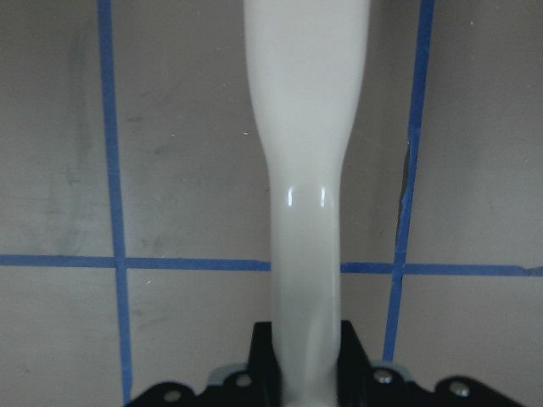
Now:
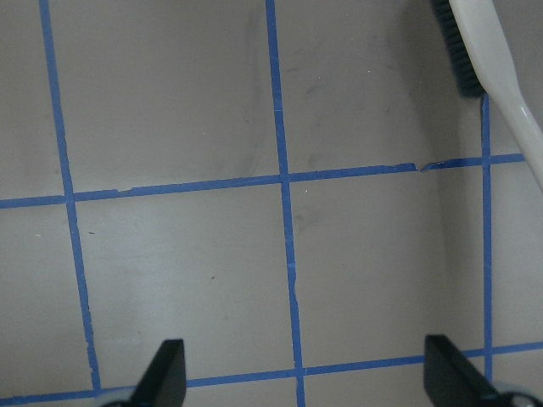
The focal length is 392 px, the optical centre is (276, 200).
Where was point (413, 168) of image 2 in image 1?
hidden
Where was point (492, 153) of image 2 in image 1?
[408, 261]
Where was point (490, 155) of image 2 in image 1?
[405, 263]
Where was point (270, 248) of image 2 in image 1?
[101, 344]
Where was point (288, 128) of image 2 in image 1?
[126, 199]
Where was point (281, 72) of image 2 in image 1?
[116, 122]
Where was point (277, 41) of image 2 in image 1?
[110, 77]
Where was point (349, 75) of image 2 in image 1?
[215, 136]
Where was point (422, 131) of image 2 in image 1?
hidden
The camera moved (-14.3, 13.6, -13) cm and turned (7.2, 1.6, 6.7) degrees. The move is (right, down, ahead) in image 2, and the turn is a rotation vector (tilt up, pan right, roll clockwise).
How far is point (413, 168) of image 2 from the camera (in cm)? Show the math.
In image 1: hidden, so can't triangulate
Depth by eye: about 45.8 cm
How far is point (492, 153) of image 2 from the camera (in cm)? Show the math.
In image 1: (408, 261)
Lens distortion: small
Without the rotation = (408, 261) rotated by (-7.2, -1.6, -6.7) degrees = (408, 296)
Disparity in y = 296 - 153 = 143 px
Pixels from centre = 296 - 200 = 96 px
Depth = (focal length * move down - pixels from centre * move ahead) / disparity = (392 * 13.6 - 96 * (-13)) / 143 = (5331.2 - (-1248)) / 143 = 6579.2 / 143 = 46.0 cm
